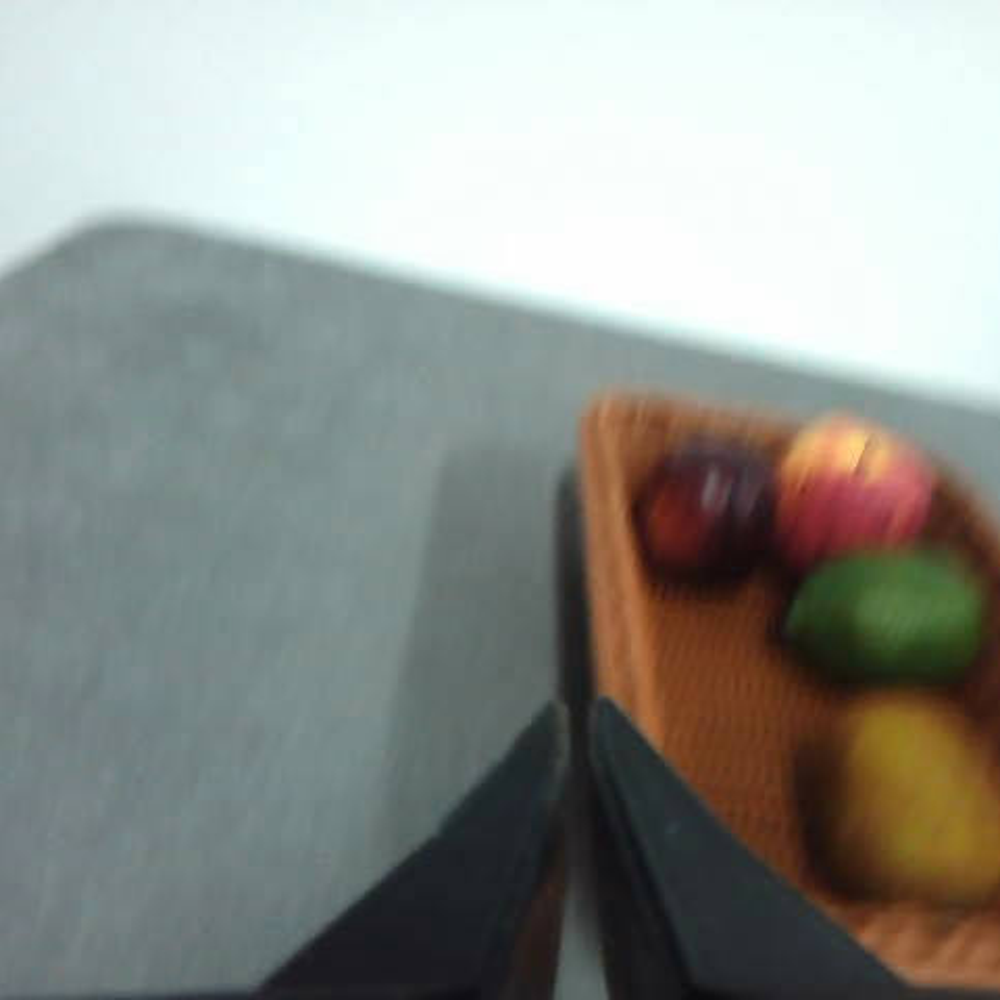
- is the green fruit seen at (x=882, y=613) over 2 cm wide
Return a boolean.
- true
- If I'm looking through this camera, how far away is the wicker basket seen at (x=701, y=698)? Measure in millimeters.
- about 363 mm
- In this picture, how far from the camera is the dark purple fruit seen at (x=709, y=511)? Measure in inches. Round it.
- about 16 in
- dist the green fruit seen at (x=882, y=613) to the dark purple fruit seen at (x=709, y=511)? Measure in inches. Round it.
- about 3 in
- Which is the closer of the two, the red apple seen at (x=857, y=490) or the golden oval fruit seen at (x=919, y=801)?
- the golden oval fruit
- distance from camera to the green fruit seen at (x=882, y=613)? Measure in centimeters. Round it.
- about 36 cm
